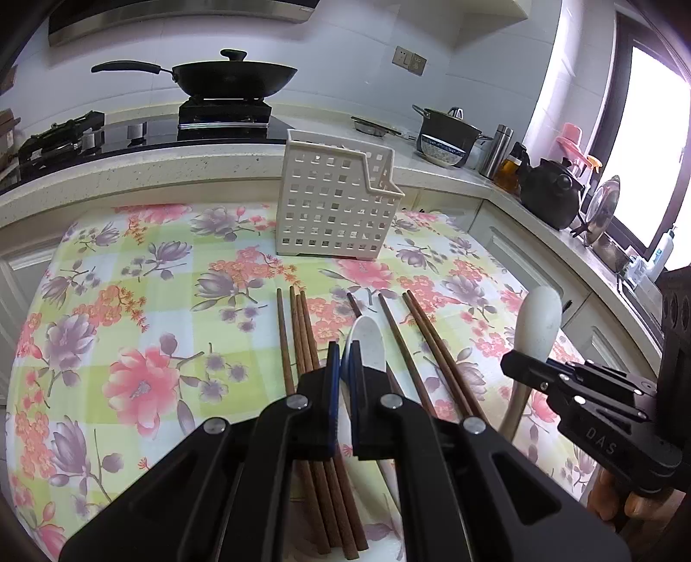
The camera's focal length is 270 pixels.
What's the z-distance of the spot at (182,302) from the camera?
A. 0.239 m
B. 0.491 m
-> A. 0.239 m
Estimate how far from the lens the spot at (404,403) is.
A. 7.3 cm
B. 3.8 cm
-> A. 7.3 cm
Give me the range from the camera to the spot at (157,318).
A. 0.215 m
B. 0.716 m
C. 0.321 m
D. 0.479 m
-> A. 0.215 m
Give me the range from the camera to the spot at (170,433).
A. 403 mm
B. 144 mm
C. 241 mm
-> B. 144 mm
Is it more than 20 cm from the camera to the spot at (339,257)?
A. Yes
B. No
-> A. Yes
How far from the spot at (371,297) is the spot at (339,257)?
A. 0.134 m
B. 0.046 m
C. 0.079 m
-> C. 0.079 m
